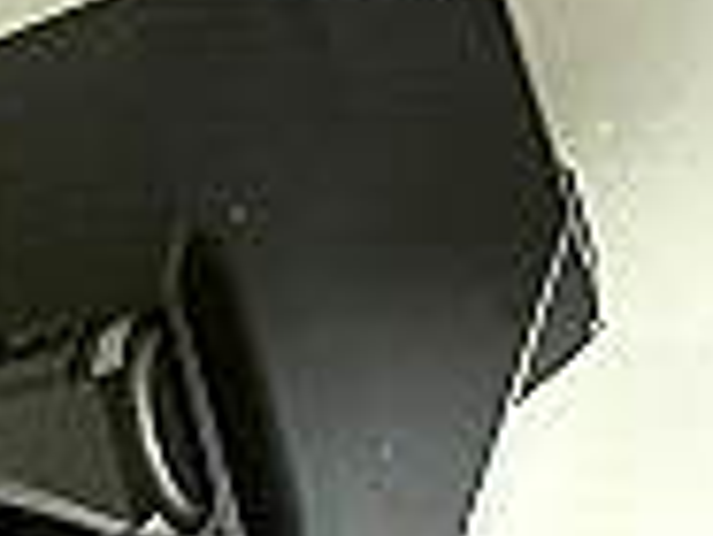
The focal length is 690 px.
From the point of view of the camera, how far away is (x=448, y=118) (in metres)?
0.41

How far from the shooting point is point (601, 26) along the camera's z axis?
67.0 cm

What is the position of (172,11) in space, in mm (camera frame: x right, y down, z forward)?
(-117, -163, 438)

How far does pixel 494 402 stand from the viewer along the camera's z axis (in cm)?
38.6

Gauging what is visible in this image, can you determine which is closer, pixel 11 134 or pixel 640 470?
pixel 11 134

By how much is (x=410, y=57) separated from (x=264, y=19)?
93 mm

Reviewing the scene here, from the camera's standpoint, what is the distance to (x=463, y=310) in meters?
0.40

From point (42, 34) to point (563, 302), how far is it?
0.42 metres

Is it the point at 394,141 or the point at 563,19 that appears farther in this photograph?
the point at 563,19

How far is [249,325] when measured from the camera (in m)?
0.40

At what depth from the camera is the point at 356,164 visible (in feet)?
1.35

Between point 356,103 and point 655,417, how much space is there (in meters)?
0.43

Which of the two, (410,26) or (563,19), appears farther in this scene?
(563,19)

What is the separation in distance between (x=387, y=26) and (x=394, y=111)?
5.1 centimetres

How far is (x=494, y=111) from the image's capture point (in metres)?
0.41

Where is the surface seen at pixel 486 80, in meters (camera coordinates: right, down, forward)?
(0.074, -0.107, 0.410)

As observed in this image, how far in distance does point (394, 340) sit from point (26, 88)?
0.34 m

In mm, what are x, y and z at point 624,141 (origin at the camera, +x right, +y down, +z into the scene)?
(245, -116, 667)

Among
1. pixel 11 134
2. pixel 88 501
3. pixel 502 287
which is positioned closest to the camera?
pixel 88 501

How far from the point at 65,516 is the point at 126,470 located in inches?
1.53

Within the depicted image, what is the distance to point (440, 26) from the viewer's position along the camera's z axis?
0.41 m

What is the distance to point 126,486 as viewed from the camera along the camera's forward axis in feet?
1.05

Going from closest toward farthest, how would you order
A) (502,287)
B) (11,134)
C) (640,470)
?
(502,287) → (11,134) → (640,470)
